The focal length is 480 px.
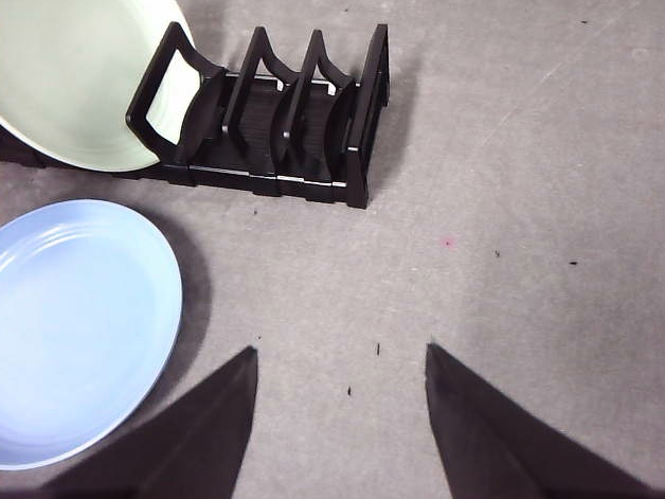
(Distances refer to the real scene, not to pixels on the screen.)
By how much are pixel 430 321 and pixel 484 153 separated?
0.153 meters

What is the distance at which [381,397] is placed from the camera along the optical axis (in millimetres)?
326

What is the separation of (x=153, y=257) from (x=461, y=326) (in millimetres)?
235

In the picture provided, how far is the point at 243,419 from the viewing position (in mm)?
108

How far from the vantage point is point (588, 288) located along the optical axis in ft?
1.113

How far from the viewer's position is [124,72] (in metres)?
0.404

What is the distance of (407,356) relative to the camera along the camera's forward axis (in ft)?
1.099

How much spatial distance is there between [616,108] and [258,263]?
32.4 centimetres

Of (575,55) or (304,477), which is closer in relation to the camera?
(304,477)

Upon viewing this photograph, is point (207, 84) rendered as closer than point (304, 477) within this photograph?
No

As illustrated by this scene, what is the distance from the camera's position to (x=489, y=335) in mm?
334

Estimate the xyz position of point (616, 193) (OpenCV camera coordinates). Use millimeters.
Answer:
(219, -43, 366)

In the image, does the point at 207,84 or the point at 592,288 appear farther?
the point at 207,84

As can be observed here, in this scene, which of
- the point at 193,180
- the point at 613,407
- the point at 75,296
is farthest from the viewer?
the point at 193,180

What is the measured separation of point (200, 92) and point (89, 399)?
26.0 cm

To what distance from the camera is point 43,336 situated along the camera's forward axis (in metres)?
0.362

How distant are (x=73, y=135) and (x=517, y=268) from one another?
1.137 ft

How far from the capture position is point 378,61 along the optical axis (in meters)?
0.347

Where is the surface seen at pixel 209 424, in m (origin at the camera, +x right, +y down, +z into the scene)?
(-0.023, 0.032, 0.089)

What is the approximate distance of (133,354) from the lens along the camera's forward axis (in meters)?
0.346

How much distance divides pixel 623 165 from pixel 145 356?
1.279 feet

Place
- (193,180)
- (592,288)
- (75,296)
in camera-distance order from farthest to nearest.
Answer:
(193,180) → (75,296) → (592,288)

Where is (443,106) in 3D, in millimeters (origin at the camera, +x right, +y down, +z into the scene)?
(98, -126, 420)
